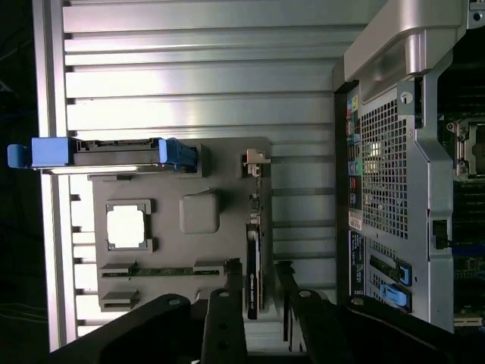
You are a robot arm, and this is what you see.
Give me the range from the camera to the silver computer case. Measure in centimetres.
24.1
